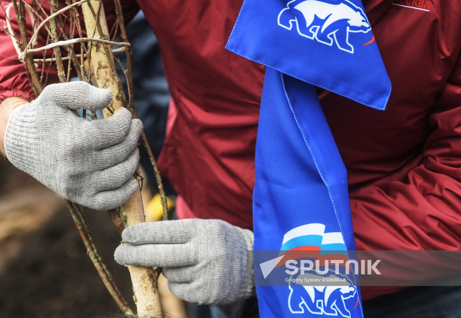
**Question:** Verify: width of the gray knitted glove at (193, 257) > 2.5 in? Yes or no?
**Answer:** Yes

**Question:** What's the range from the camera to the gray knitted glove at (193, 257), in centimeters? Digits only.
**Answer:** 80.5

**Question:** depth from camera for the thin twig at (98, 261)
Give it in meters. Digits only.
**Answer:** 0.846

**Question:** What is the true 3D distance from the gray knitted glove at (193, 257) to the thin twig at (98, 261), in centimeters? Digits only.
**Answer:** 13.7

